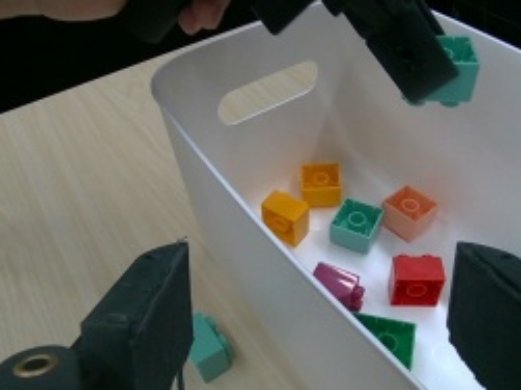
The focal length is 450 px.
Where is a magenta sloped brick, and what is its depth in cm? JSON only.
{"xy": [339, 283], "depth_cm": 29.0}
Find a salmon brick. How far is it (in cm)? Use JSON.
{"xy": [409, 212], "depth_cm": 33.7}
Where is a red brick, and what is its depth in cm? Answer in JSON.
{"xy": [416, 279], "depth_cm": 28.9}
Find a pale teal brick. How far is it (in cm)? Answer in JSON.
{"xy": [355, 223], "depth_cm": 34.5}
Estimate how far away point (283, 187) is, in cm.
38.0
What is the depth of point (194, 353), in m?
0.27
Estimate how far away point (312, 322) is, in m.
0.19
